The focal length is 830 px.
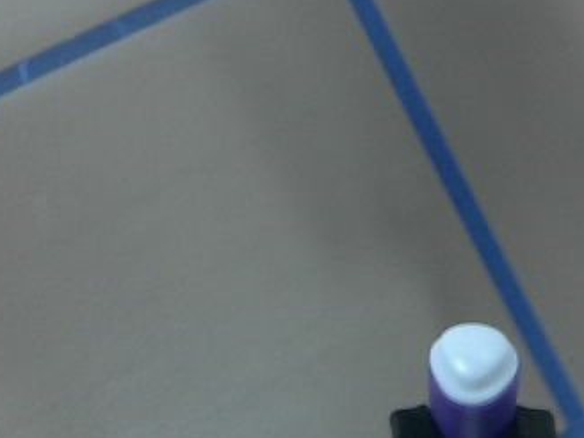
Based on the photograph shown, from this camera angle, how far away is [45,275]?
35.4 centimetres

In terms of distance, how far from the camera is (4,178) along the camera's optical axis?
1.172ft

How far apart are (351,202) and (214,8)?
0.335 feet

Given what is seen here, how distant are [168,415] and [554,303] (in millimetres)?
165

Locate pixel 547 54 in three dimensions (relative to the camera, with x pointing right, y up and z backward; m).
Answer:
(0.112, 0.072, -0.349)

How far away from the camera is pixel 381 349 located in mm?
345

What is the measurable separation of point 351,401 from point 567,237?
11.4 centimetres

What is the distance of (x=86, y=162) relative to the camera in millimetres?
356

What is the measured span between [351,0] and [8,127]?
153 mm

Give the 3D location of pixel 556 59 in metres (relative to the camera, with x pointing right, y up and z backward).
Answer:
(0.116, 0.070, -0.349)

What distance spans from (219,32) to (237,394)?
5.95 inches

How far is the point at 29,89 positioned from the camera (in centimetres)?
35.9

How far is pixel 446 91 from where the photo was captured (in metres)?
0.351

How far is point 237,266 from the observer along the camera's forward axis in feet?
1.148

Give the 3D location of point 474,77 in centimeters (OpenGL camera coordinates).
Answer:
(7.9, 6.2, -35.0)

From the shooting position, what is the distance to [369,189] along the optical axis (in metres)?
0.349

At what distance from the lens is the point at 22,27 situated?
1.184 feet
